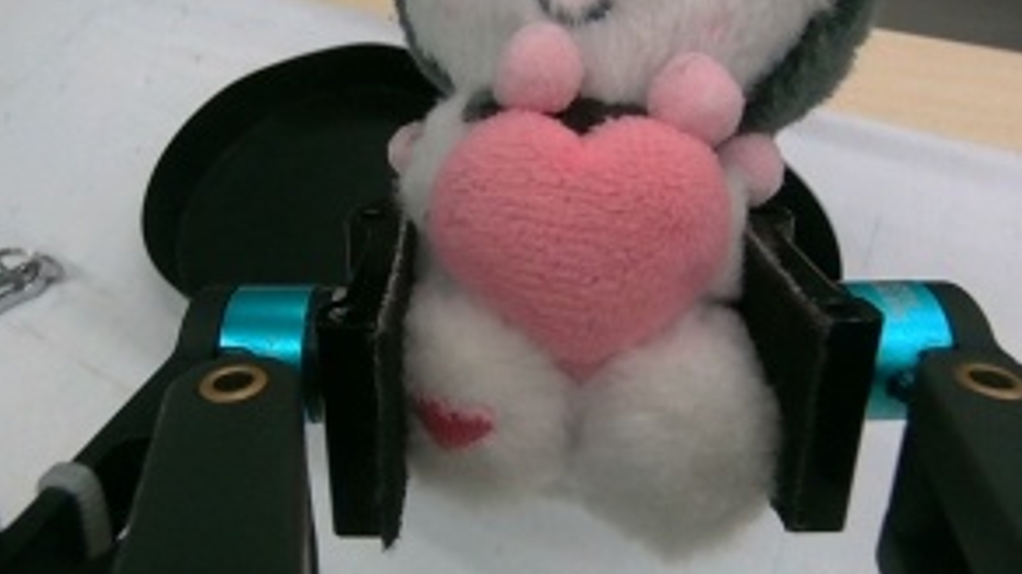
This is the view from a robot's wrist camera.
Prompt: Would the clip survive a crop that discards the right half of the image?
Response: yes

Prompt: In a depth image where larger numbers mean farther from the camera, which would have the smaller value, the pink heart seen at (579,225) or the clip?
Response: the pink heart

Prompt: Sorting objects by depth in ascending order, with depth measured from the camera, which comes first, the clip or the pink heart?
Response: the pink heart

Prompt: If you widened the canvas to add room next to the pink heart on the side away from the clip, which edge would you extend, right or left?
Response: right

